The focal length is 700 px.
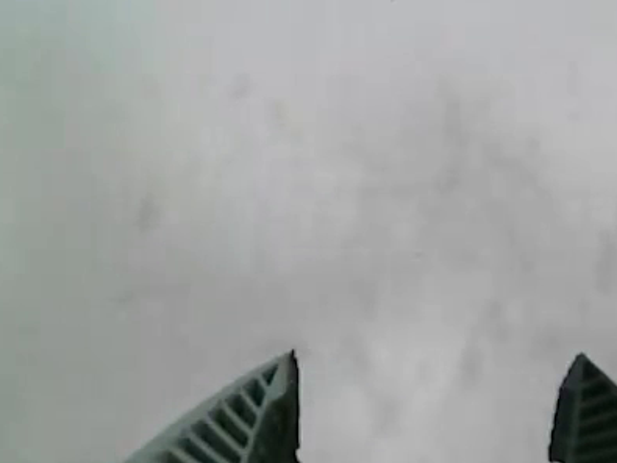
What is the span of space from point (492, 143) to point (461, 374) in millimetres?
62

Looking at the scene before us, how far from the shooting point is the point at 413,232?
184 millimetres

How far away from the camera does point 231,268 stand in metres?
0.189

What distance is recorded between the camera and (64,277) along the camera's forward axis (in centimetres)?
19.3

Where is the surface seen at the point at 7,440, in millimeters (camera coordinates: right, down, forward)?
(-77, 54, 184)

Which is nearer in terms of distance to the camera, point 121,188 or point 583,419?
point 583,419

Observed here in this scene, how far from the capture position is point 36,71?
21.1 cm

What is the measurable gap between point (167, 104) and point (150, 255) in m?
0.044

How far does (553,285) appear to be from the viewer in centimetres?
17.5

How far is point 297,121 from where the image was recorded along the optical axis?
19.7cm

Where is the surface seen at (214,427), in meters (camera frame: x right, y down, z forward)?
(-0.014, 0.029, 0.106)

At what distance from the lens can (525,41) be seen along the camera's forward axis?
0.192m

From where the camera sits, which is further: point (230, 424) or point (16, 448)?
point (16, 448)

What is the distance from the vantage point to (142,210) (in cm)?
19.6

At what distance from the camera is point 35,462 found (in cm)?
18.2

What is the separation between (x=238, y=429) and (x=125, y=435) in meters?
0.084

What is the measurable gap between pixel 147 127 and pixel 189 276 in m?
0.045

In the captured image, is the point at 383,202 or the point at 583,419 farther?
the point at 383,202

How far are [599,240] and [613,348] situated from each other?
0.027 meters

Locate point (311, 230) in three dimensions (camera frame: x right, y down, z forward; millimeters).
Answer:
(1, 0, 189)
